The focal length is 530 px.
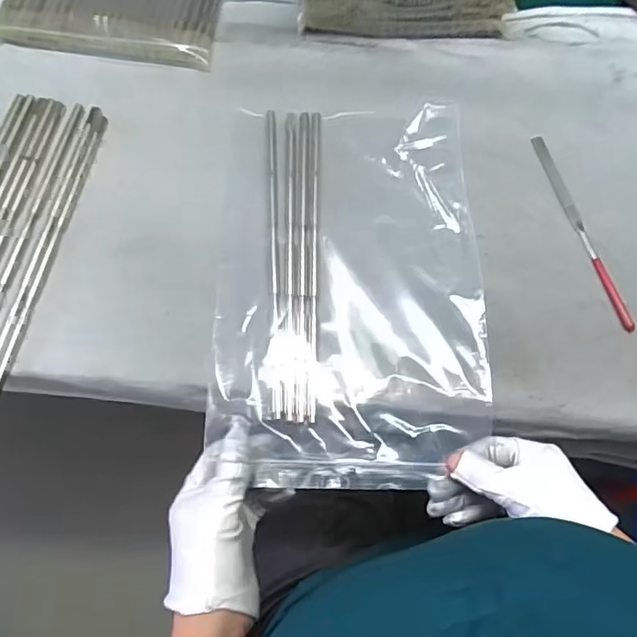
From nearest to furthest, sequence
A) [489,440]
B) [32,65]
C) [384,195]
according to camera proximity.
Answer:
[489,440] < [384,195] < [32,65]

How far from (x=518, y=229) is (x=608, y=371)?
0.126 m

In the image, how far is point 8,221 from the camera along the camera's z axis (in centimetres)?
42.4

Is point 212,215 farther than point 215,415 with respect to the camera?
Yes

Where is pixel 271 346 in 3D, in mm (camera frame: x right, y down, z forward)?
(-34, 20, 384)

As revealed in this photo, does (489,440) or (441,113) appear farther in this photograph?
(441,113)

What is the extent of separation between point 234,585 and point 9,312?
25.5 centimetres

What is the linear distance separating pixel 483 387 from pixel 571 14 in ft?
1.167

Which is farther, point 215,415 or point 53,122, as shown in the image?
point 53,122

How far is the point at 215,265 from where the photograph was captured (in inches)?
16.18

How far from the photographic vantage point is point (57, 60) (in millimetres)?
478

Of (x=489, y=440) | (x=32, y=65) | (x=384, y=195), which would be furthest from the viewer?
(x=32, y=65)

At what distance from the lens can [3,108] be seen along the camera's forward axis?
45.8 centimetres

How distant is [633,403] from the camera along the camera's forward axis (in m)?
0.363

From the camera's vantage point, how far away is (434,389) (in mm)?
371

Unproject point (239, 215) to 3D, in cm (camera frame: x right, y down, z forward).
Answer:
(-6.2, -8.2, 42.6)

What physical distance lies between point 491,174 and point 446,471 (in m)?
0.238

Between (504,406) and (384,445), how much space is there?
0.090m

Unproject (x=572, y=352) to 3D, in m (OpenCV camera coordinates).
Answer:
(0.185, 0.025, 0.377)

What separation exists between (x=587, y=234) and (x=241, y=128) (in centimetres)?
29.3

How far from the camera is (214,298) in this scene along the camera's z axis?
1.313 feet

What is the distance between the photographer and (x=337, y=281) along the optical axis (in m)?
0.395

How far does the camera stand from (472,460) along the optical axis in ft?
1.168
